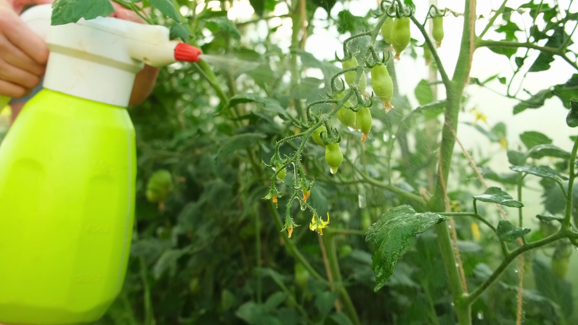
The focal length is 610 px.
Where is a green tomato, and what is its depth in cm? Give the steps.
Pixel: (383, 84)
Opposite edges: (377, 64), (389, 109)
Size in pixels = √((389 − 377)² + (109 − 64)²) = 47 px
Actual size ≈ 3.9 cm
Depth = focal length × actual size / size in pixels = 610 × 3.9 / 47 = 50.6 cm
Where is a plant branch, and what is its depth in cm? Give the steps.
Pixel: (510, 261)
Opposite edges: (463, 301), (563, 230)
Size in pixels = √((563 − 463)² + (301 − 230)²) = 123 px
Actual size ≈ 11.0 cm
Depth = focal length × actual size / size in pixels = 610 × 11.0 / 123 = 54.6 cm
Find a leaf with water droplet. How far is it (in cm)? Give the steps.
Pixel: (396, 238)
Opposite edges: (373, 290), (416, 213)
Size in pixels = √((416 − 373)² + (290 − 213)²) = 88 px
Actual size ≈ 7.0 cm
Depth = focal length × actual size / size in pixels = 610 × 7.0 / 88 = 48.5 cm
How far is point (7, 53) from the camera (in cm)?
64.7
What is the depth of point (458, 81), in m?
0.575
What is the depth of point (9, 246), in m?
0.611
